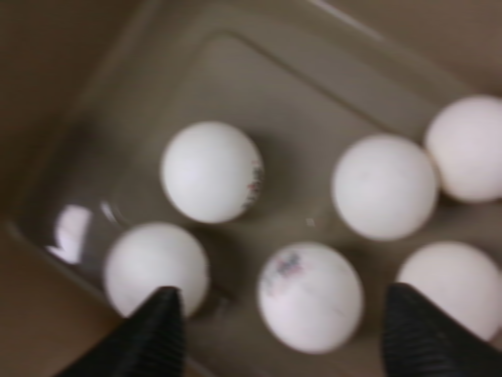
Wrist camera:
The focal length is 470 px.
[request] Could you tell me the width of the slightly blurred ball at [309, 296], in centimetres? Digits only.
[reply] 3.9
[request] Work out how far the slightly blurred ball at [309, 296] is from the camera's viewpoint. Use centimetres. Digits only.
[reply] 17.1
